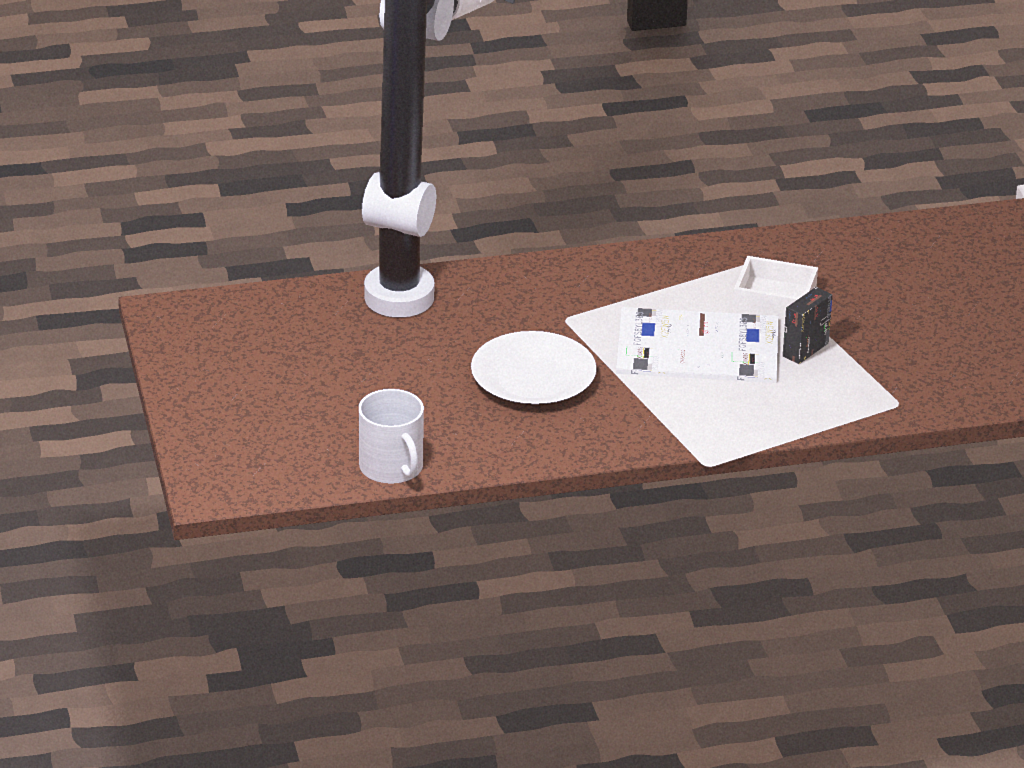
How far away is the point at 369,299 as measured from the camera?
18.026ft

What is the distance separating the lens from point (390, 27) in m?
5.25

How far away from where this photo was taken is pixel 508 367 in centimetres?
538.4

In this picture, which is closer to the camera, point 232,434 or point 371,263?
point 232,434

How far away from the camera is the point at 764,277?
558.4 cm

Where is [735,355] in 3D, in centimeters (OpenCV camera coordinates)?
(32.6, -4.2, 540.9)

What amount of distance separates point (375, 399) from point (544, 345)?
1.140 feet

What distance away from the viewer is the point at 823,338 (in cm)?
543.4

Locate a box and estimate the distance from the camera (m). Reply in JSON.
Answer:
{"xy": [807, 325], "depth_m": 5.380}

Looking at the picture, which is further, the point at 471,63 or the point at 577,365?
the point at 471,63

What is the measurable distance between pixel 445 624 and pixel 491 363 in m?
0.84

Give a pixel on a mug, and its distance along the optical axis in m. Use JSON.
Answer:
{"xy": [391, 436], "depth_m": 5.112}

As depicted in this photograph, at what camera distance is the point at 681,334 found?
5450 millimetres

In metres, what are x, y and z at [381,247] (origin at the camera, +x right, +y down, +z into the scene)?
(-0.192, -0.201, 5.456)

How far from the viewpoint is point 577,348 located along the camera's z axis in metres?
5.40

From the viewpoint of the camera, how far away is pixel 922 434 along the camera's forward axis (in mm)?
5277

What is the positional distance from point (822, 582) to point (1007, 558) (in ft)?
1.07

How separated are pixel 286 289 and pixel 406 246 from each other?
219mm

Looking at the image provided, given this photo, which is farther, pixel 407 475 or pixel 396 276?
pixel 396 276
